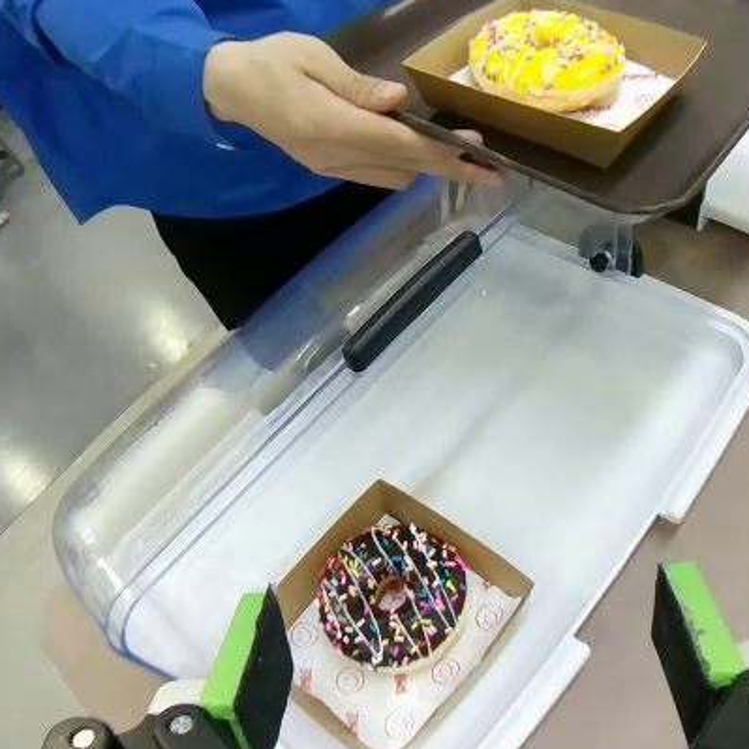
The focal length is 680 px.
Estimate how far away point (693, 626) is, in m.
0.105
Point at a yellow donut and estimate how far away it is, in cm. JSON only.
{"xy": [550, 61], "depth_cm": 36.3}
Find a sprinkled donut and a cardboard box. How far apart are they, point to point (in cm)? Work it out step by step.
Sprinkled donut: pixel (393, 586), depth ≈ 39.6 cm
Cardboard box: pixel (659, 47), depth ≈ 38.5 cm
Gap across the image ≈ 37.8 cm
Depth gap = 39.6 - 38.5 = 1.1 cm
Straight-line distance = √(gap across the image² + depth gap²) = √(37.8² + 1.1²) = 37.8 cm
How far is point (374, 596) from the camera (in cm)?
39.4
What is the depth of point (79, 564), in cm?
27.9
